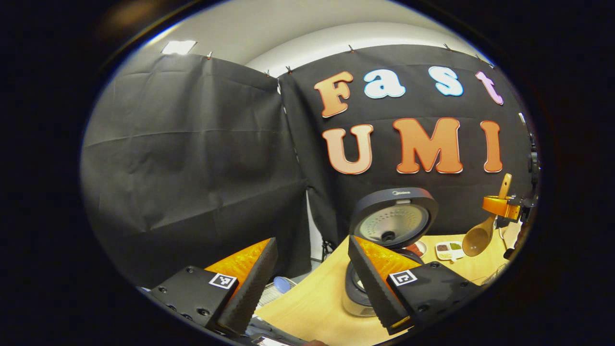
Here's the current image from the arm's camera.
[request] does the camera sit more than 400 millimetres from point x=388, y=143
[reply] Yes.
[request] Camera distance of point x=233, y=276? (in millimeters)
[reply] 71
[request] what depth is point x=178, y=150 at
(in millimeters)
[reply] 432
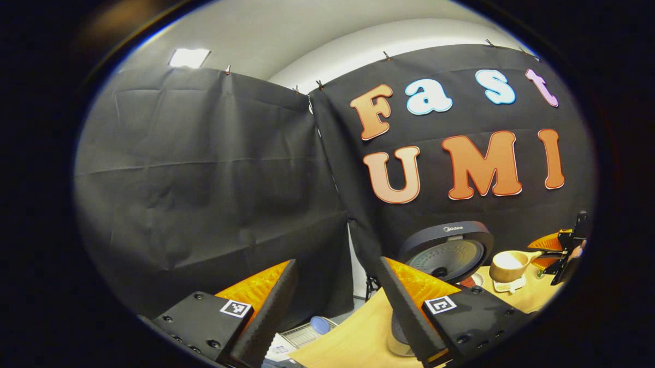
[request] does the camera sit more than 1700 millimetres from point x=301, y=278
[reply] No.
[request] Camera distance of point x=422, y=196? (in millimeters)
[reply] 753
[request] what depth is point x=407, y=209 at
(in millimeters)
[reply] 835
